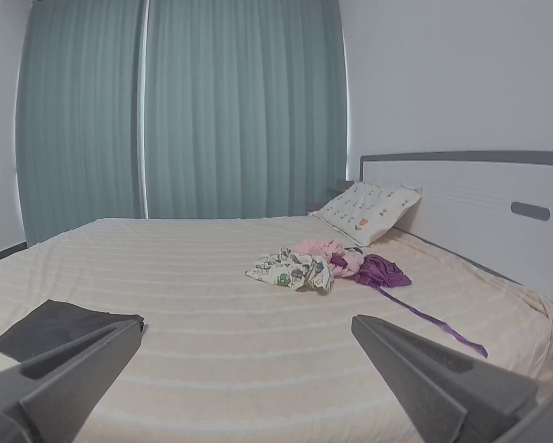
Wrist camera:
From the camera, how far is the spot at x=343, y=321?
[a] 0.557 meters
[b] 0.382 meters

a

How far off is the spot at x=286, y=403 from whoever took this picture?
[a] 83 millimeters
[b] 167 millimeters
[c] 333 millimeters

c

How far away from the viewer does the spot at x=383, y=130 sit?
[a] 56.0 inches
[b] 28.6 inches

a

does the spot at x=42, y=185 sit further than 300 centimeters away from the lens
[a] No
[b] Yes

a

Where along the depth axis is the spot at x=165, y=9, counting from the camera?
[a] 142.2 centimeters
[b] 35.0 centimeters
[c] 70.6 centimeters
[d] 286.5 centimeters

a

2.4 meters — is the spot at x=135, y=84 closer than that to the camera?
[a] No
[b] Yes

b

